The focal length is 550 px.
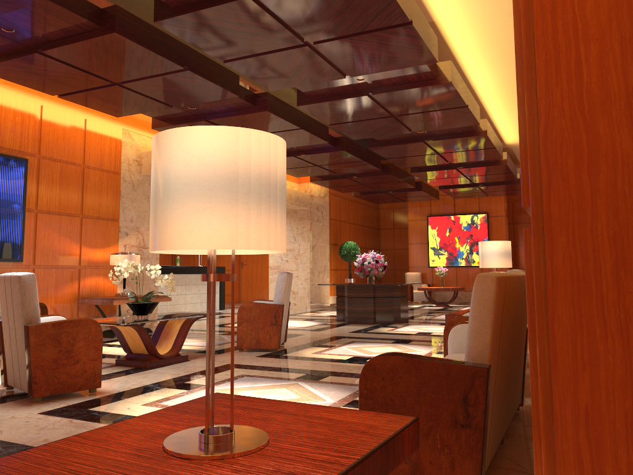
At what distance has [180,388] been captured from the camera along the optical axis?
454cm

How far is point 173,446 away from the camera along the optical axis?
4.14 ft

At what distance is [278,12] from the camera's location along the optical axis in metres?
4.94

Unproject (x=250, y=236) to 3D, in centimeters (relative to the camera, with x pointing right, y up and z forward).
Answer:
(-15, -5, 123)

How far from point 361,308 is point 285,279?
3.79 m

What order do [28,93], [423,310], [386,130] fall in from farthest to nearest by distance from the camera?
1. [423,310]
2. [386,130]
3. [28,93]

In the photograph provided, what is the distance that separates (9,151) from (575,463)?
817cm

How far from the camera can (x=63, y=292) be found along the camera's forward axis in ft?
27.1

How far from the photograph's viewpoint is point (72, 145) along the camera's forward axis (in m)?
8.52

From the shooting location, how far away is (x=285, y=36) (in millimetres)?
5428

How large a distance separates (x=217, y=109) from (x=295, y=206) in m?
6.80

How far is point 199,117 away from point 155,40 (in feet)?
8.62

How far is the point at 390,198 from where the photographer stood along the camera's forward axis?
56.3 feet

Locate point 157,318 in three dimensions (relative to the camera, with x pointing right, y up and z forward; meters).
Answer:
(-1.65, -1.07, 5.69)

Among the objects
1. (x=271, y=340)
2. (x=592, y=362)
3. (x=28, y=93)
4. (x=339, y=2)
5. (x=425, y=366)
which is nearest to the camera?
(x=592, y=362)

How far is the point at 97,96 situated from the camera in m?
7.20

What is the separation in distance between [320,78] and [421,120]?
2440 mm

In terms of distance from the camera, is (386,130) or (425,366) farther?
(386,130)

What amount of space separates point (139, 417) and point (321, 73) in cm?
541

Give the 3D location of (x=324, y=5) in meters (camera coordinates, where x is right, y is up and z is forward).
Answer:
(0.07, 1.84, 4.82)

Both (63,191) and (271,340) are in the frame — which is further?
(63,191)

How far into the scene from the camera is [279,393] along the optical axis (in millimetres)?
4323

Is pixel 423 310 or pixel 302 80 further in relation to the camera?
pixel 423 310
